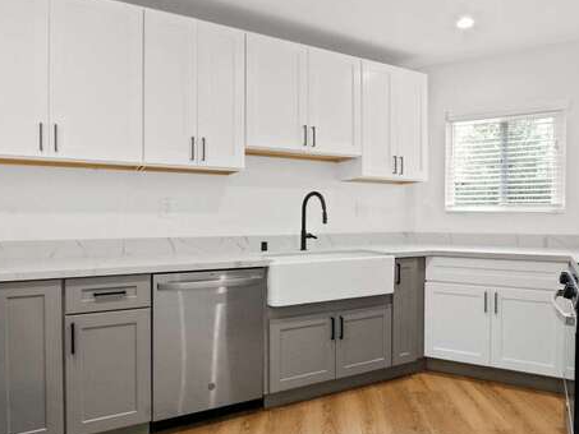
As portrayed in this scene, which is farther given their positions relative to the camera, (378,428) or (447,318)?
(447,318)

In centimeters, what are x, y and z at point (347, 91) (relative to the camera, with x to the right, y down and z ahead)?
(43, -93, 355)

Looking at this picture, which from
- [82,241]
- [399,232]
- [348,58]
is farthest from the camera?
[399,232]

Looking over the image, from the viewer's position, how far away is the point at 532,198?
12.5 ft

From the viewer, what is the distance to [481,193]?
4037 mm

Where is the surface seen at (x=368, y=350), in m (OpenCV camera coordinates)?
(0.54, 0.91, 3.27)

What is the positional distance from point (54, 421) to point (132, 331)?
0.51m

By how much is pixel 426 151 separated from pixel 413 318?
1.40 metres

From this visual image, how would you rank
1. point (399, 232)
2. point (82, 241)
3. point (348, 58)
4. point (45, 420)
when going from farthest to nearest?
1. point (399, 232)
2. point (348, 58)
3. point (82, 241)
4. point (45, 420)

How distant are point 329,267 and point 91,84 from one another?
169cm

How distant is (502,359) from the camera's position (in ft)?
10.6

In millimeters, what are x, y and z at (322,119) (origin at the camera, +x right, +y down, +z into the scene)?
(241, -699, 3439)

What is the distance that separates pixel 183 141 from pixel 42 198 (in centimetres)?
85

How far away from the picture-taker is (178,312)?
103 inches

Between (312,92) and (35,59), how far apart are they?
5.56ft

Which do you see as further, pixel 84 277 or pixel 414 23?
pixel 414 23

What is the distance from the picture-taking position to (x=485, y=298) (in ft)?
10.8

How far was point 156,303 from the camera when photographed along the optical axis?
2.55m

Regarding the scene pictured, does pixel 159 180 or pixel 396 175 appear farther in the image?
pixel 396 175

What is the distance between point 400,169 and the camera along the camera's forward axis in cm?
382

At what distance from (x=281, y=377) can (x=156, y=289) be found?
37.4 inches

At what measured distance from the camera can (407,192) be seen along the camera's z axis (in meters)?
4.31

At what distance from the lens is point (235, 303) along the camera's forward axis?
276cm
